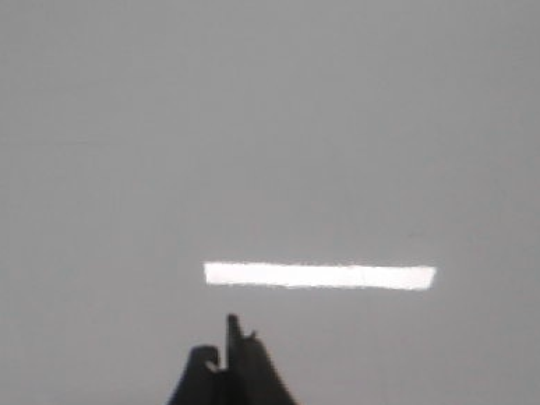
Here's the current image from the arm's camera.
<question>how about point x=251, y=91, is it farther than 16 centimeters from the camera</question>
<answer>Yes</answer>
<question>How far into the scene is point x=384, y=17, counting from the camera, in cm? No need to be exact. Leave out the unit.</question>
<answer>40</answer>
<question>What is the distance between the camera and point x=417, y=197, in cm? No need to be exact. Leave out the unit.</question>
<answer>38</answer>
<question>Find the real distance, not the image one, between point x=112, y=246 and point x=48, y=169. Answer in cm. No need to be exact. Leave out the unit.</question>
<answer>6</answer>
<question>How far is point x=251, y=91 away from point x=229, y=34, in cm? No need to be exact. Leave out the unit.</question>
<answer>4</answer>
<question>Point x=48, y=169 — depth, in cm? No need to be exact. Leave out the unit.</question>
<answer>39</answer>
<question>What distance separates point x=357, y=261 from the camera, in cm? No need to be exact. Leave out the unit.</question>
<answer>38</answer>
